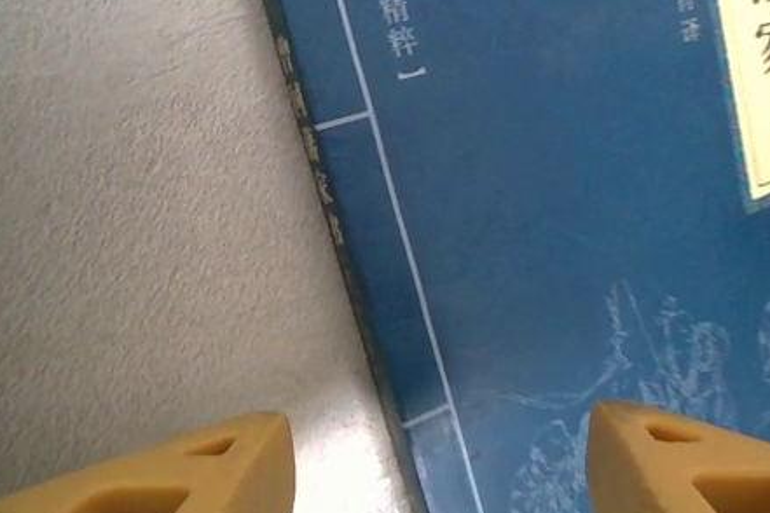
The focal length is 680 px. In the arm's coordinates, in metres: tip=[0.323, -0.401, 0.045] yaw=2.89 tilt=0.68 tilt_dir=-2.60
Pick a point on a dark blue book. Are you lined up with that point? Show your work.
Dark blue book: pixel (571, 11)
Going straight down, the gripper lands at: (379, 400)
Error right in the picture ~ 0.035 m
Error up in the picture ~ 0.066 m
Picture right, in the arm's axes = (cos(yaw), sin(yaw)) = (cos(2.89), sin(2.89)) = (-0.969, 0.249)
Picture up, in the arm's axes = (-sin(yaw), cos(yaw)) = (-0.249, -0.969)
Move = error right * picture right + error up * picture up = 0.035 * (-0.969, 0.249) + 0.066 * (-0.249, -0.969) = (-0.050, -0.055) m
New position = tip + move = (0.323, -0.401) + (-0.050, -0.055) = (0.273, -0.456) m
Length of the move = sqrt((-0.050)**2 + (-0.055)**2) = 0.074 m
Lined up (within 0.02 m)? 0.074 >= 0.02, so no
